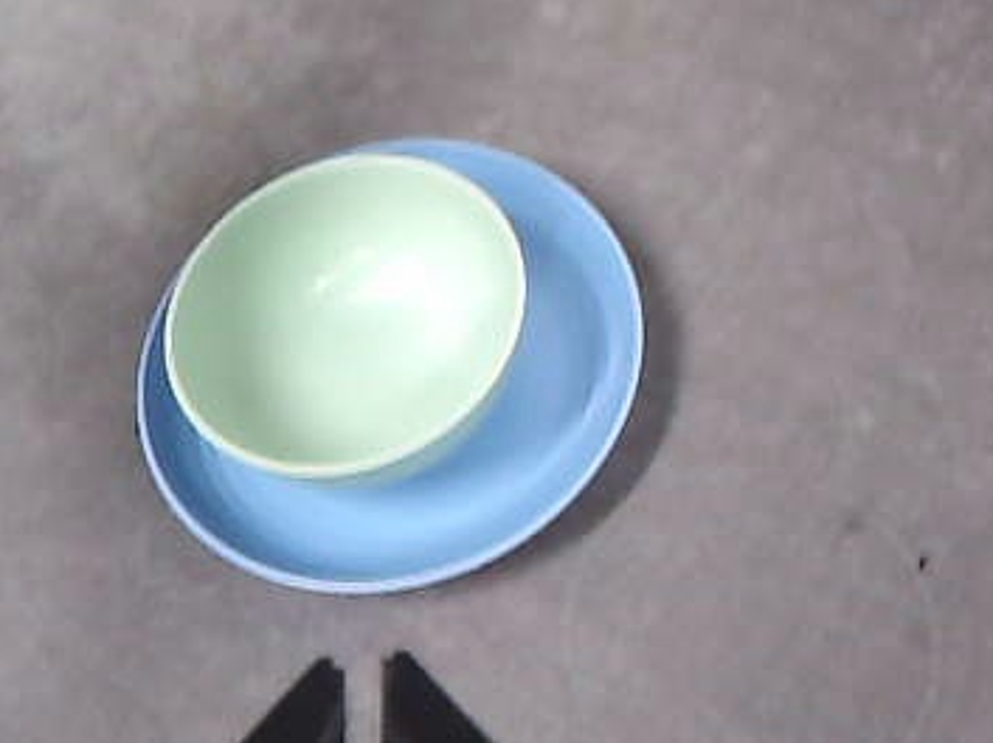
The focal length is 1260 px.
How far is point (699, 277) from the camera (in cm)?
49.8
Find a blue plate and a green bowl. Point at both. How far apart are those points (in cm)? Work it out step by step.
Blue plate: pixel (426, 527), depth ≈ 46.7 cm
Green bowl: pixel (344, 322), depth ≈ 51.2 cm
Gap in the image plane ≈ 8.4 cm
Depth gap = 51.2 - 46.7 = 4.5 cm
Straight-line distance = sqrt(gap in the image plane^2 + depth gap^2) = sqrt(8.4^2 + 4.5^2) = 9.5 cm
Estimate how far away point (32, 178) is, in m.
0.62
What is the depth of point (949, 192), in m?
0.49
